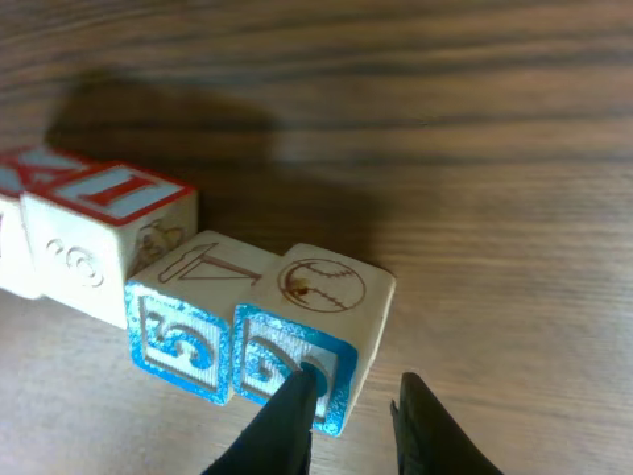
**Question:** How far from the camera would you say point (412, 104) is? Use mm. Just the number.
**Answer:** 92

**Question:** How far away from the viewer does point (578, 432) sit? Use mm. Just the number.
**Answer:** 108

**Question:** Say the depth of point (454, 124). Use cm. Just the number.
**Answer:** 9.1

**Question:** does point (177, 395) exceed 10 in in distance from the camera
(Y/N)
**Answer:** N.

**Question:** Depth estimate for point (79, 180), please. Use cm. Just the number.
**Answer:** 11.6

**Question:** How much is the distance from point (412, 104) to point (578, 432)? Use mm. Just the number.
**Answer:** 96

